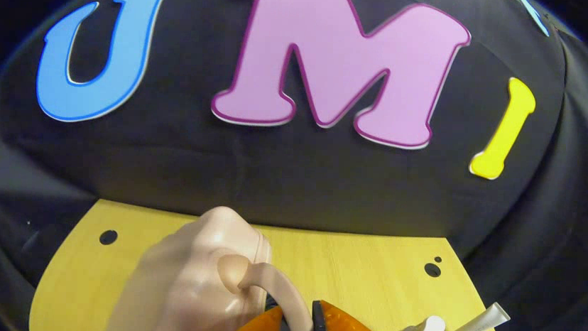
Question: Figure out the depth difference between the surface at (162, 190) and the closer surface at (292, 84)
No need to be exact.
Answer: Roughly 120 mm.

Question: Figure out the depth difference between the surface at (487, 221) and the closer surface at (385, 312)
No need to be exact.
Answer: Roughly 188 mm.

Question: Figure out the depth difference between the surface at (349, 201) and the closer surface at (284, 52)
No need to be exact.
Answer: Roughly 176 mm.

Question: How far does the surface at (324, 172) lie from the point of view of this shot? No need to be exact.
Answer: Roughly 402 mm.

